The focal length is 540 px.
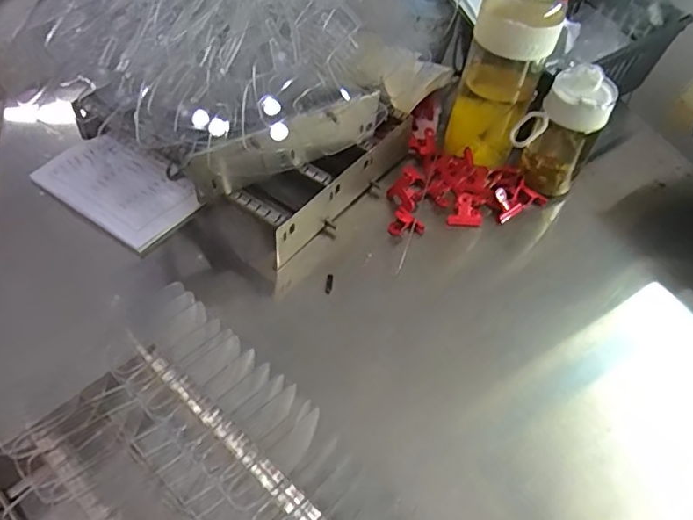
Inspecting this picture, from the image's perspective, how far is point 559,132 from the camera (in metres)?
0.598

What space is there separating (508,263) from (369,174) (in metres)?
0.243

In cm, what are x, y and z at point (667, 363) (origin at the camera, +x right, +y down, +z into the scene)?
(31.1, 10.0, 52.6)

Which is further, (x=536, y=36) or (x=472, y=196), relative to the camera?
(x=472, y=196)

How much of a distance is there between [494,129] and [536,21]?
0.158 m

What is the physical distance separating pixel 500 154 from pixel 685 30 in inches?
15.20

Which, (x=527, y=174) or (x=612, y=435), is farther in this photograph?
(x=527, y=174)

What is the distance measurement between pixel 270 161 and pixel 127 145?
21.7 centimetres

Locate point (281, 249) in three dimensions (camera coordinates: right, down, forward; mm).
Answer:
(-64, -10, 532)

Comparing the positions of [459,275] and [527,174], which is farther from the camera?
[459,275]

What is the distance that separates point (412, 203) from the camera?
0.615 meters

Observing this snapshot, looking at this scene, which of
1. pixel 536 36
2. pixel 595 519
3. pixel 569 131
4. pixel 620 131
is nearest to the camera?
pixel 595 519

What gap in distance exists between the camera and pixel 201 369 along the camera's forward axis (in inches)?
19.06

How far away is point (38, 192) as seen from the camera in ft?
1.953

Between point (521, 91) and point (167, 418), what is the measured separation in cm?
49.4

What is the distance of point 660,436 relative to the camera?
50.1 cm

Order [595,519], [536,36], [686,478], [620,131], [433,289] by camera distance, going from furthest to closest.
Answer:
[620,131]
[433,289]
[536,36]
[686,478]
[595,519]

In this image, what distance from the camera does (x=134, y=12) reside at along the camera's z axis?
440 mm

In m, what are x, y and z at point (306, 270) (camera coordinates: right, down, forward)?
(-0.044, 0.011, 0.604)

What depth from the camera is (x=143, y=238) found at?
556mm

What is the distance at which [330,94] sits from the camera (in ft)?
1.676

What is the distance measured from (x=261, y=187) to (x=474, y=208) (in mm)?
255

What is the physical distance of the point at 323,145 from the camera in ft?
1.866
